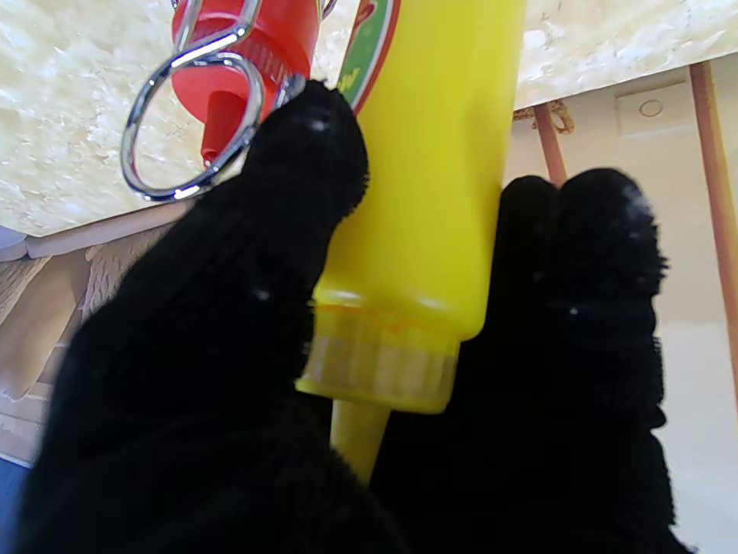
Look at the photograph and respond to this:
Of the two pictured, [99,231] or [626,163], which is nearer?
[626,163]

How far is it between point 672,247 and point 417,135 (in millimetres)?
215

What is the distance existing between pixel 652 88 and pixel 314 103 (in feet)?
0.969

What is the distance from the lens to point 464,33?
115 millimetres

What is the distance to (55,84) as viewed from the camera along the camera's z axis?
1.160 feet

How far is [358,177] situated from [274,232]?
1.22 inches

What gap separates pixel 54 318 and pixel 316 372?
592 millimetres

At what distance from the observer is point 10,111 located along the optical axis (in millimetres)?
398

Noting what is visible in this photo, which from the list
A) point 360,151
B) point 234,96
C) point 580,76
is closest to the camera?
point 360,151

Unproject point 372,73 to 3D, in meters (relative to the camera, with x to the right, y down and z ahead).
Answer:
(0.001, -0.055, 0.115)

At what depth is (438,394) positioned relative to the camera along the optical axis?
0.325 ft

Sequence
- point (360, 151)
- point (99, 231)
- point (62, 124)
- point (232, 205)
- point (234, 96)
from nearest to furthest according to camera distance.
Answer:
point (232, 205), point (360, 151), point (234, 96), point (62, 124), point (99, 231)

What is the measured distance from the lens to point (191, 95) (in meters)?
0.144

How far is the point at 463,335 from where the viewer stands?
0.103 metres

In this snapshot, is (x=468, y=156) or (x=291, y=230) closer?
(x=291, y=230)

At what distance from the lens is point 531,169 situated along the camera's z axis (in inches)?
12.66

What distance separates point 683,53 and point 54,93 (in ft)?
1.548

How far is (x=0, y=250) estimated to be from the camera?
769 mm

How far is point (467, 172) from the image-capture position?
0.353 feet

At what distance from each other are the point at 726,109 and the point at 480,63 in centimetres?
24.0

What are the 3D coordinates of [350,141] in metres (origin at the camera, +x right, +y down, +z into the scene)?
(-0.004, -0.029, 0.091)

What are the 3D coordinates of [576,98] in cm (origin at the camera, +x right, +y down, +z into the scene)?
(15.2, -13.0, 30.0)
